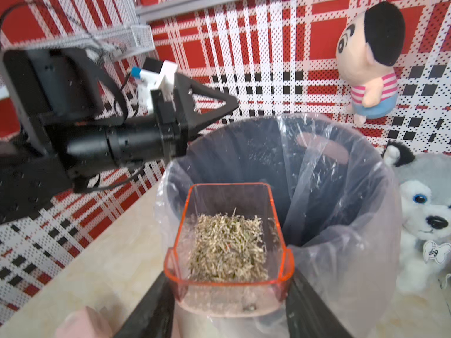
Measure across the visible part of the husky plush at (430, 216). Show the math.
Actual size ≈ 22.5 cm
Endpoints: (424, 287), (436, 153)
Size in pixels = √((436 - 424)² + (287 - 153)²) = 135 px
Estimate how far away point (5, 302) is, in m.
0.46
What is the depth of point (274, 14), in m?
0.45
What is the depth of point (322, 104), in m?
0.52
